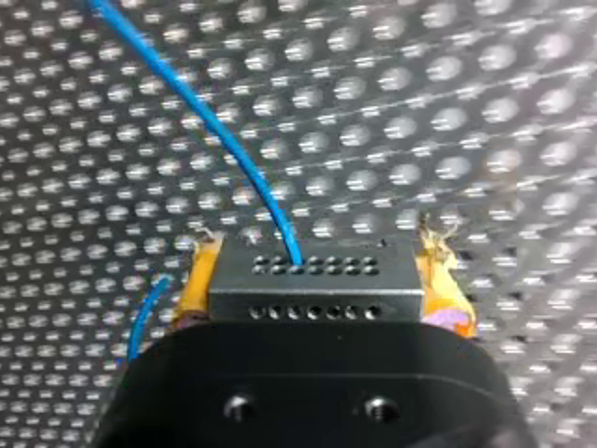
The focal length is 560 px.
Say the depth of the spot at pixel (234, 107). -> 269 mm
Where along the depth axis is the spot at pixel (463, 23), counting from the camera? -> 220 mm
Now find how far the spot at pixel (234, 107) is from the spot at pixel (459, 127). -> 105 mm
